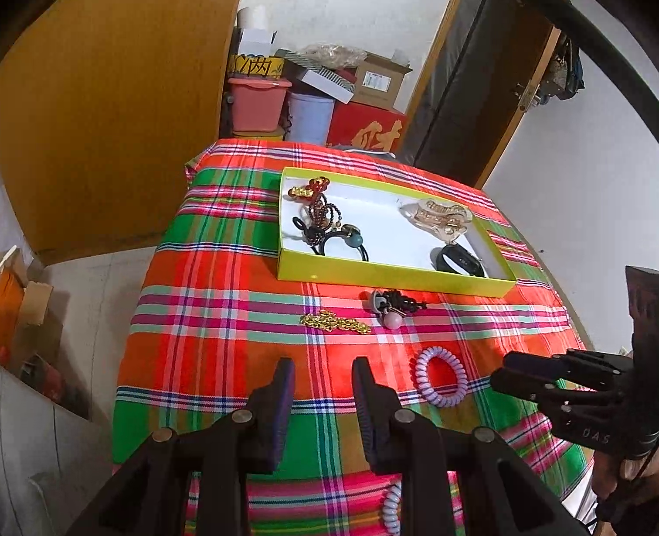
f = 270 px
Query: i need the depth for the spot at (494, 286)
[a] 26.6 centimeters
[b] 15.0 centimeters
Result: a
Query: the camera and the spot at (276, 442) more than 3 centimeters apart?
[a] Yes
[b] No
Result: a
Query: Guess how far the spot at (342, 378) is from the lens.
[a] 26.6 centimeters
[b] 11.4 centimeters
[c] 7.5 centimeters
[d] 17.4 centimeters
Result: d
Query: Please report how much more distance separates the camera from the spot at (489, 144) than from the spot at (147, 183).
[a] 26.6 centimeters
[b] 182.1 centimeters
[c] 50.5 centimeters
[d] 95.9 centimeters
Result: d
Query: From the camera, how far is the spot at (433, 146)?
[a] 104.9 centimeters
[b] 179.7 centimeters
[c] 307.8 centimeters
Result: b
